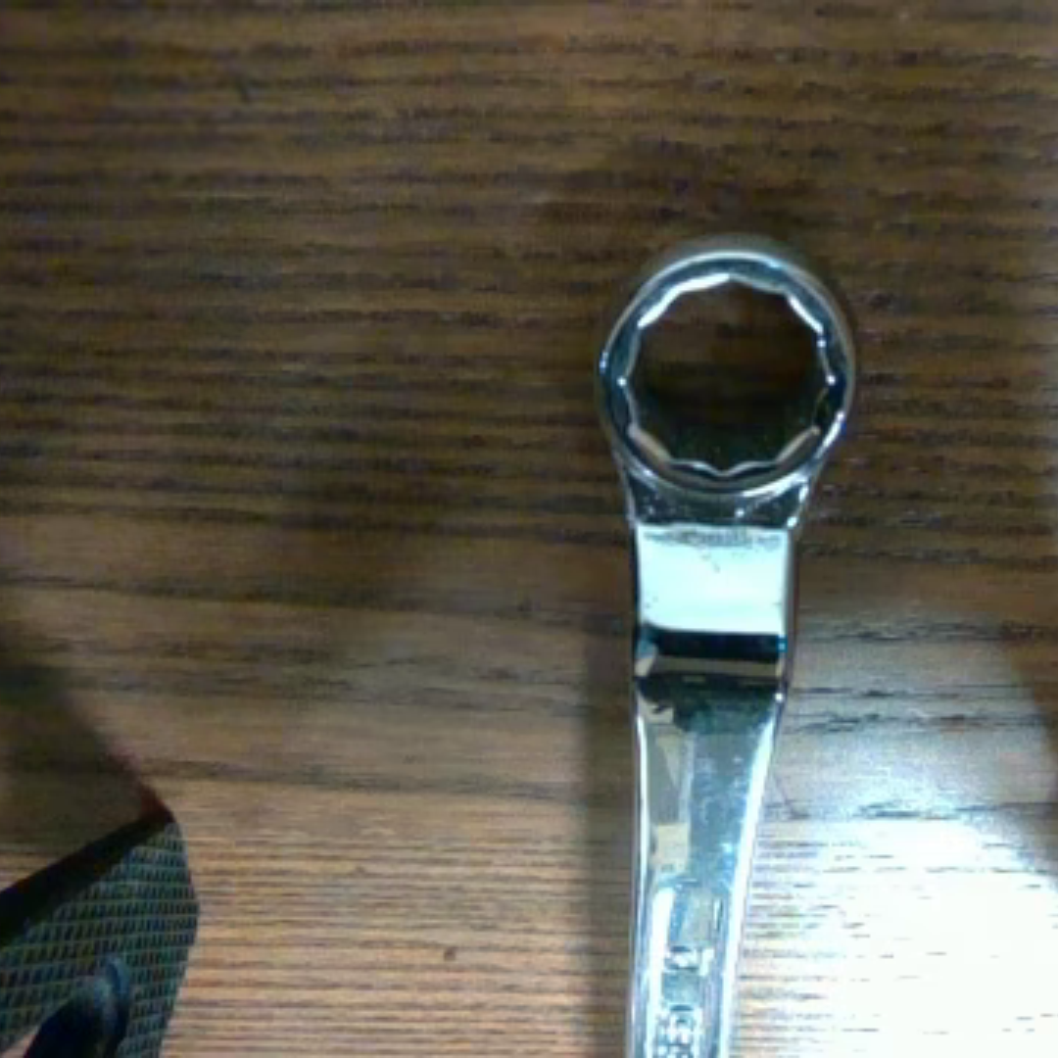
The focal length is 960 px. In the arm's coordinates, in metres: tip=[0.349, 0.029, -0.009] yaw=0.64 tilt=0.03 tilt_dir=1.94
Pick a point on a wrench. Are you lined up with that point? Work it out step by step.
Wrench: pixel (712, 501)
Where the gripper would land: (647, 876)
Offset right in the image ≈ 0.006 m
Offset up in the image ≈ 0.043 m
Image right, in the arm's axes = (cos(yaw), sin(yaw)) = (cos(0.64), sin(0.64)) = (0.802, 0.597)
Image up, in the arm's axes = (-sin(yaw), cos(yaw)) = (-0.597, 0.802)
Move = offset right · image right + offset up · image up = 0.006 · (0.802, 0.597) + 0.043 · (-0.597, 0.802) = (-0.021, 0.038) m
New position = tip + move = (0.349, 0.029) + (-0.021, 0.038) = (0.328, 0.067) m
Distance to move = √((-0.021)² + 0.038²) = 0.043 m
Lined up (within 0.02 m)? 0.043 ≥ 0.02, so no
